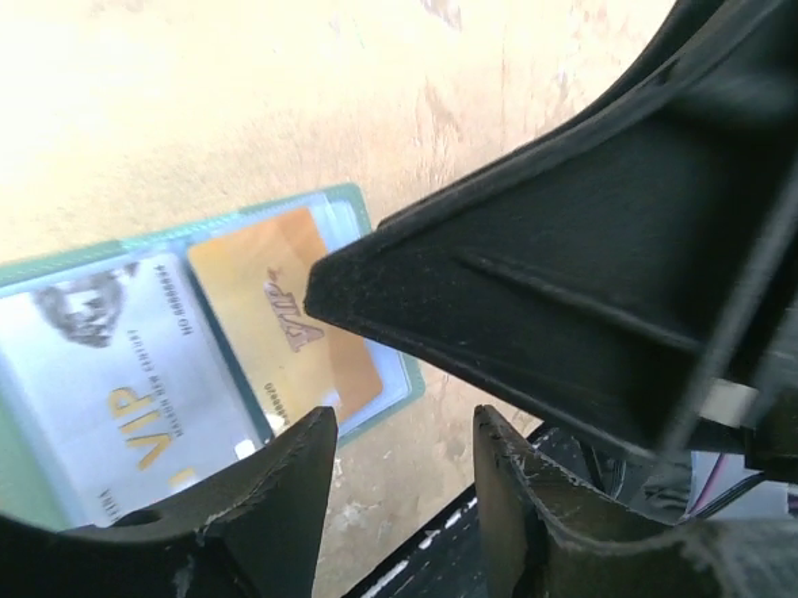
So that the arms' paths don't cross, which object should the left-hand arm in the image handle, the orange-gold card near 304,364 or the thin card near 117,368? The thin card.
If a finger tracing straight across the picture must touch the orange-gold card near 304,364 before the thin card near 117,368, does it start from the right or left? Right.
